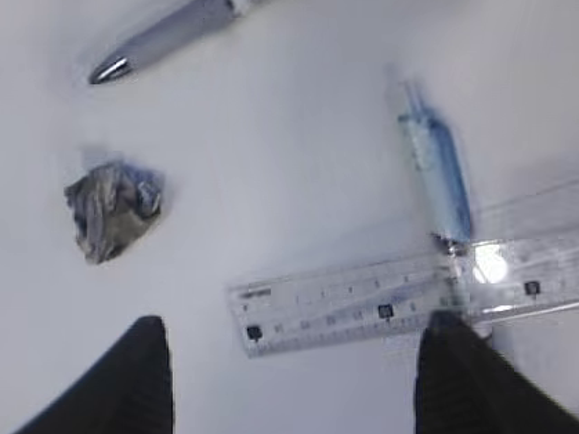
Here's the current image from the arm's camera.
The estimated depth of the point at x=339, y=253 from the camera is 24.3 cm.
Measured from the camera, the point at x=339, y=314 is 24.8 cm away.
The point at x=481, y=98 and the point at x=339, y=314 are 9.1 cm apart.
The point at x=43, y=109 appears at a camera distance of 23.6 cm.
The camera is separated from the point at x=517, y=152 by 23.0 cm.
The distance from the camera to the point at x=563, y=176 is 23.1 cm.
